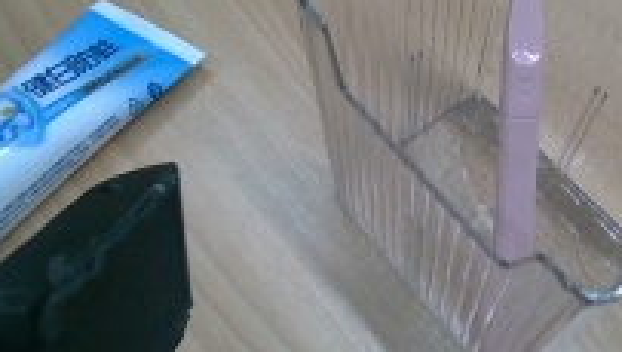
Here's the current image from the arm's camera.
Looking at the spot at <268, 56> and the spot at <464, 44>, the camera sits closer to the spot at <464, 44>.
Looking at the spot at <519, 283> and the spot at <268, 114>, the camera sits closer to the spot at <519, 283>.
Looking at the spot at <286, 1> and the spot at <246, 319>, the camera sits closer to the spot at <246, 319>.
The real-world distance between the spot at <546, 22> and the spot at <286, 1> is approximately 13.6 centimeters.
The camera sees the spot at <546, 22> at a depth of 21.7 centimeters.
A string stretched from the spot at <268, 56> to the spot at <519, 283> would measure 18.2 centimeters.
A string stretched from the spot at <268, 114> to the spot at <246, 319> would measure 8.7 centimeters.
